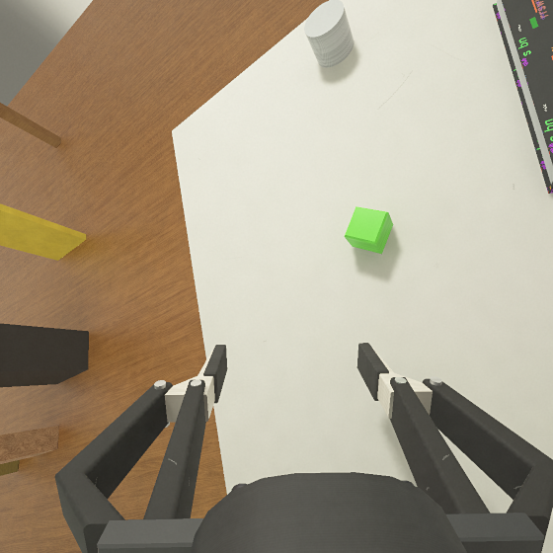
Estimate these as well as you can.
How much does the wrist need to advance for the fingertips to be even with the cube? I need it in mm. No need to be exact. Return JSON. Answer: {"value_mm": 44}
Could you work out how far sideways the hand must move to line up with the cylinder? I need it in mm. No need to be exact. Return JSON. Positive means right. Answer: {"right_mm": 37}
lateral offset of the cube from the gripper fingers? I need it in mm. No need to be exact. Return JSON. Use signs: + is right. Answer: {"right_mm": 52}
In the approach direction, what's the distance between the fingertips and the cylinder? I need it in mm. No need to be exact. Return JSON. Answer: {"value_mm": 134}
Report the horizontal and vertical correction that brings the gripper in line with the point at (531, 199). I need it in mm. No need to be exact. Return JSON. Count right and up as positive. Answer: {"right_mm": 140, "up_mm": 85}
